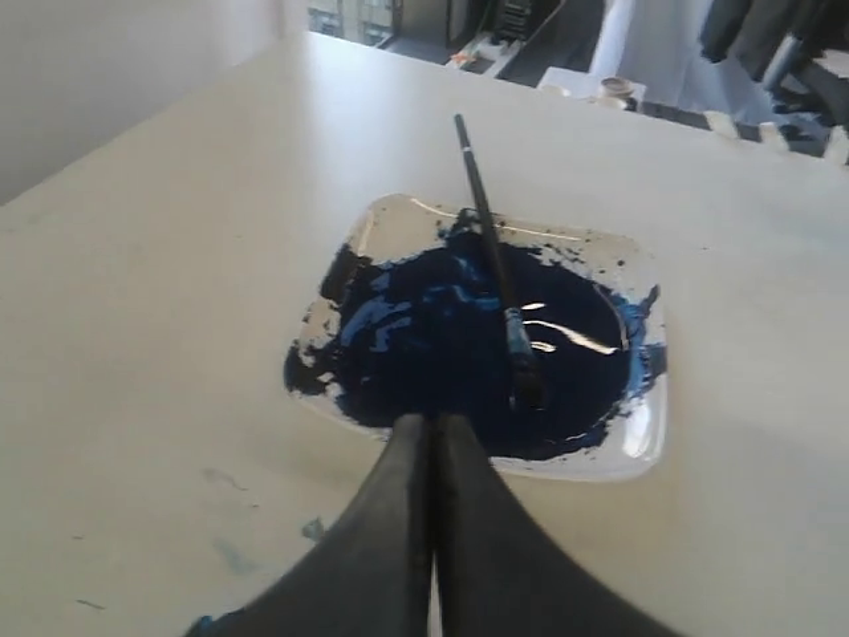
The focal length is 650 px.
The dish @ (637, 445) is positioned to the gripper's right.
The brush @ (491, 254) lies ahead of the gripper tips, along the gripper axis, by 384 mm.
With the gripper as reference, the brush @ (491, 254) sits to the right.
Along where the gripper points, the separation between its tips and the dish @ (637, 445) is 229 mm.
